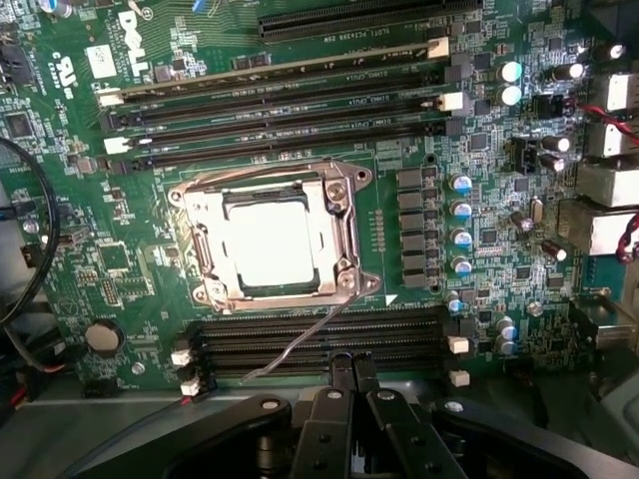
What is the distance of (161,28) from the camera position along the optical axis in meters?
0.175

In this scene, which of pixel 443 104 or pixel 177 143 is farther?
pixel 177 143

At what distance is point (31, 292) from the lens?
0.193m

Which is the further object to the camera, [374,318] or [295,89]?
[374,318]

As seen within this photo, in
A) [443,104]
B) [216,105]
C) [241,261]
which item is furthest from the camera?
[241,261]

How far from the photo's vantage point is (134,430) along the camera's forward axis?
0.217 metres

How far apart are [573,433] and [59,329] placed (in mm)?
286

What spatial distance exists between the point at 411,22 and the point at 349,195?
0.078 meters

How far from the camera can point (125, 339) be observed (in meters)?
0.236

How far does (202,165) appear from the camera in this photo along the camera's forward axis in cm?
19.3

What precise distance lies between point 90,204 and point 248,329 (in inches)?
4.26

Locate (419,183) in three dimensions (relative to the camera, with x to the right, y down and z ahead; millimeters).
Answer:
(46, -28, 180)

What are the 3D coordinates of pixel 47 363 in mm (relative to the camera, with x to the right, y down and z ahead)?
(-152, 67, 217)

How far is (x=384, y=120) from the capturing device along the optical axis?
0.176m

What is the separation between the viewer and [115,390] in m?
0.247

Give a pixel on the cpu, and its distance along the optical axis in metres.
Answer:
[268, 242], 0.196 metres

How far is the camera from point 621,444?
149 mm

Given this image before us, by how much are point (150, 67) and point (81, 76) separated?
3.6 centimetres
